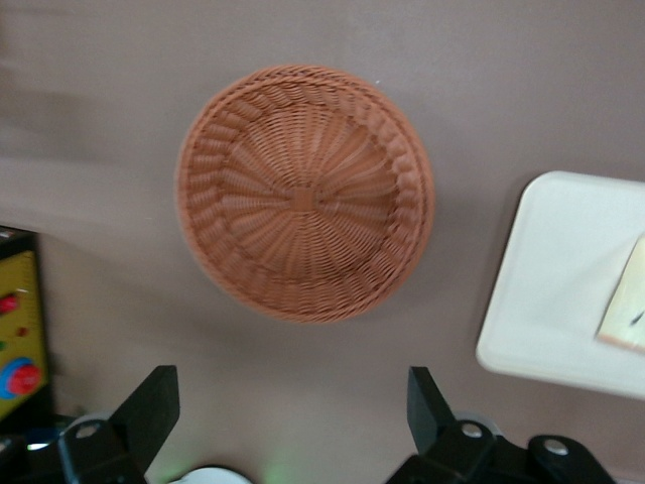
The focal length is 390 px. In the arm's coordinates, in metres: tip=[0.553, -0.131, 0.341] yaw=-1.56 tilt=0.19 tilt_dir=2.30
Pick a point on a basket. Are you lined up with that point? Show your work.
Basket: at (302, 192)
Spot straight below the gripper: (351, 213)
Gap right in the picture ≈ -0.059 m
Gap up in the picture ≈ 0.026 m
Picture right, in the arm's axes = (cos(yaw), sin(yaw)) = (cos(-1.56), sin(-1.56)) = (0.011, -1.000)
Picture up, in the arm's axes = (-sin(yaw), cos(yaw)) = (1.000, 0.011)
Move = gap right · picture right + gap up · picture up = -0.059 · (0.011, -1.000) + 0.026 · (1.000, 0.011) = (0.025, 0.059) m
Goal = tip + move = (0.553, -0.131) + (0.025, 0.059) = (0.578, -0.072) m
Length of the move = √(0.025² + 0.059²) = 0.064 m
Lined up (within 0.02 m)? 0.064 ≥ 0.02, so no
